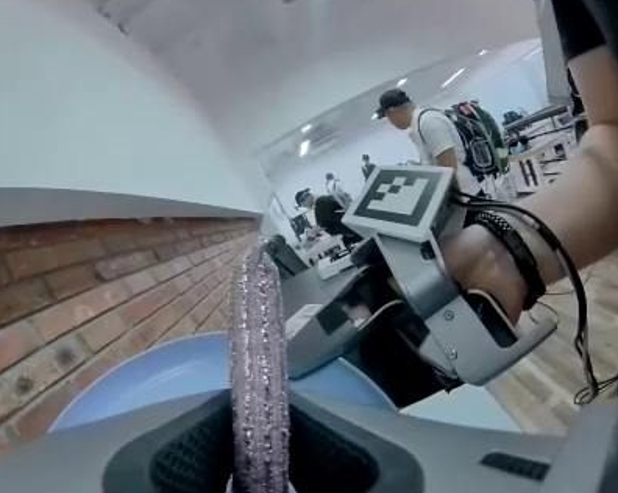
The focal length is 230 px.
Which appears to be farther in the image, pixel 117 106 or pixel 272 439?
pixel 117 106

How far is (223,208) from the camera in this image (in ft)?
3.752

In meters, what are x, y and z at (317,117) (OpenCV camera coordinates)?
(0.145, -1.551, 2.750)

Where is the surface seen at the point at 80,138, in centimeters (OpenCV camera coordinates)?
(-42.4, -23.2, 30.9)

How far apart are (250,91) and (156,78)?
5.116 ft

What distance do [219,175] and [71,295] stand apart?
4.098ft

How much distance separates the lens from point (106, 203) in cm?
36.6

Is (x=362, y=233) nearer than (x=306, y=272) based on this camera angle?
Yes

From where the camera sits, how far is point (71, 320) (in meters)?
0.260

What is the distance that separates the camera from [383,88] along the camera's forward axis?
9.056 ft

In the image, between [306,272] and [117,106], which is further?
[306,272]

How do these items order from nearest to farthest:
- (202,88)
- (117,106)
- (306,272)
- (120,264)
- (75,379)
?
(75,379), (120,264), (117,106), (306,272), (202,88)

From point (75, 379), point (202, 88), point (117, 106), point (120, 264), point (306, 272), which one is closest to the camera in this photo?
point (75, 379)

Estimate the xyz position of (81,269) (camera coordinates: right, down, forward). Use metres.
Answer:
(-0.440, 0.033, 0.329)

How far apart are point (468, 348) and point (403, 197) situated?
104 millimetres

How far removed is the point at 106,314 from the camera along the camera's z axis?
13.49 inches

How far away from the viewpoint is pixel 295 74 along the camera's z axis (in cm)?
248.1

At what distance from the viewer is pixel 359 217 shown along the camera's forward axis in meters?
0.175

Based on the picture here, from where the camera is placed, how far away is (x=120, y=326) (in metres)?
0.361

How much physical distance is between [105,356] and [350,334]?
17.03 inches

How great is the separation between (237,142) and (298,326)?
248.7cm

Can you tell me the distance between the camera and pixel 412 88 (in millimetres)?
3546

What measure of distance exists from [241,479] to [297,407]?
4.0cm
